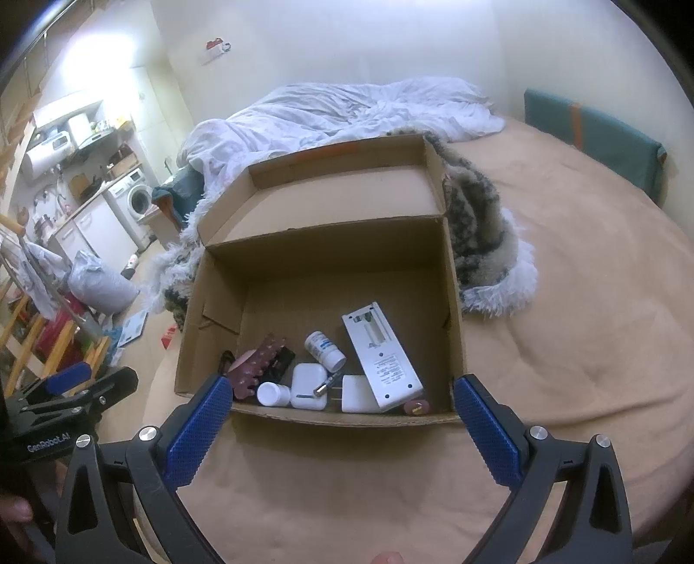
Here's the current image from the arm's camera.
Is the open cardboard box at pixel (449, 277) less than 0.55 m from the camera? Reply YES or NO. YES
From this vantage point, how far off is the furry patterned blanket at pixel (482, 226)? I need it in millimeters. Roughly 339 mm from the viewpoint.
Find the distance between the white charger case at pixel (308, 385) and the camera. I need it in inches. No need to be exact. 11 in from the camera.
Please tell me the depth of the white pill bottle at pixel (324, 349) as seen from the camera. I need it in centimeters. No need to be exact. Maybe 29 cm.
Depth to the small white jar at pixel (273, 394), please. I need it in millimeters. 266 mm or so.
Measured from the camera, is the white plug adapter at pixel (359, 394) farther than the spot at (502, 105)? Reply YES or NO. NO
